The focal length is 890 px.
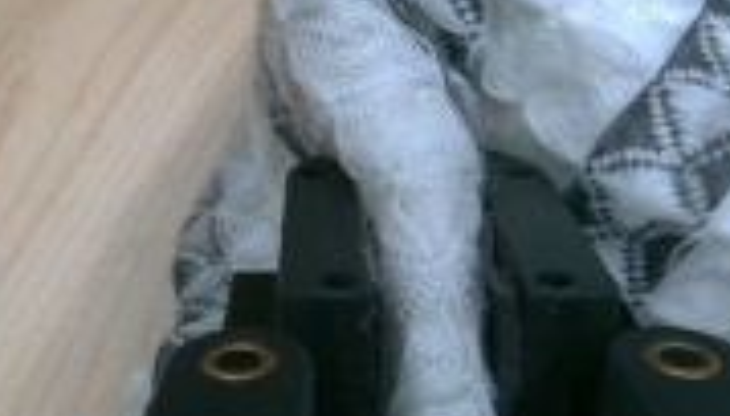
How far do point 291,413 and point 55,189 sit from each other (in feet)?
0.486

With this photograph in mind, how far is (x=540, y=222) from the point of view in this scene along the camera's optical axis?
9.7 cm

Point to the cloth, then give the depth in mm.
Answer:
(626, 6), 120 mm

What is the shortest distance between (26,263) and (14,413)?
0.109ft

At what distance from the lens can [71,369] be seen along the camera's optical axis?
184 mm

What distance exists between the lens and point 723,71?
11.5cm

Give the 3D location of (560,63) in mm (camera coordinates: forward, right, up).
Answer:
(119, 26, 19)

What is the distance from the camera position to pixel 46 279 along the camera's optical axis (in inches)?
7.56

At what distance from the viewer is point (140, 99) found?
0.690 feet

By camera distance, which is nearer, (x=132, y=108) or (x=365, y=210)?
(x=365, y=210)

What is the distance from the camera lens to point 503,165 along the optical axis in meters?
0.115

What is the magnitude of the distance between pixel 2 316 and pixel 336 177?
11.4 cm

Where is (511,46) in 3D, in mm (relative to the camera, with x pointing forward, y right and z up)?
(122, 20, 22)

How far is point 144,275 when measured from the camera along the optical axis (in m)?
0.193

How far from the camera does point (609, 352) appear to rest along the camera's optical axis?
7.8cm

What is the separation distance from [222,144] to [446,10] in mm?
95

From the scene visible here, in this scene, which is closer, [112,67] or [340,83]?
[340,83]
